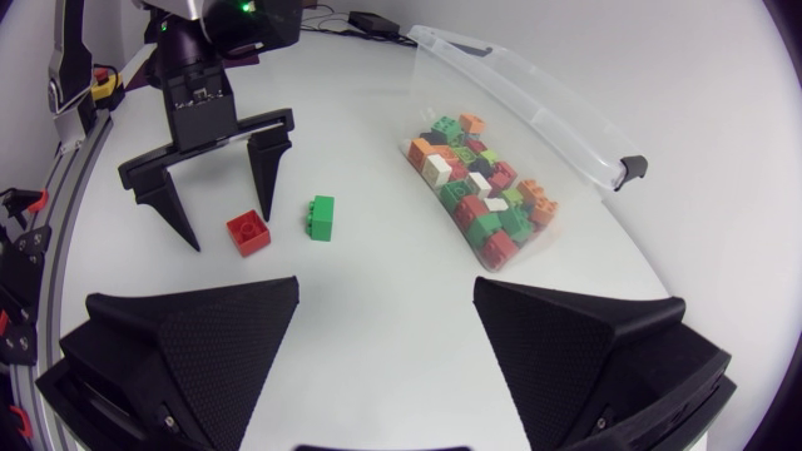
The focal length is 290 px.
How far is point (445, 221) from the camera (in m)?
0.33
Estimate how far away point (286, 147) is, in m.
0.23
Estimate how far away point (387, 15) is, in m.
1.03
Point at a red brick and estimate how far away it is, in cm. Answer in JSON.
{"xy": [248, 234], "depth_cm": 23.7}
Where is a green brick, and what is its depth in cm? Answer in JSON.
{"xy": [323, 216], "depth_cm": 25.5}
